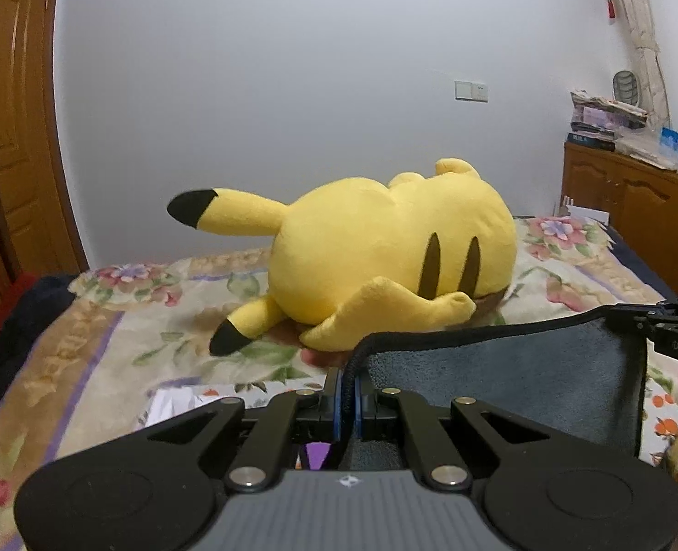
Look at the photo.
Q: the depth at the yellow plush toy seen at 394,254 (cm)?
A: About 44.8 cm from the camera.
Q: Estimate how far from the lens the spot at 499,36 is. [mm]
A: Approximately 1211 mm.
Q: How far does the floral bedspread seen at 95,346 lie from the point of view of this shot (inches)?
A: About 18.2 in from the camera.
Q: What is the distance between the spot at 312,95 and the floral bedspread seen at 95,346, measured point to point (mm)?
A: Straight line: 1257 mm.
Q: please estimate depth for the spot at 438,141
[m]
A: It's 1.442 m away.
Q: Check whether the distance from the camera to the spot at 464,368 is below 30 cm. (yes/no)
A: Yes.
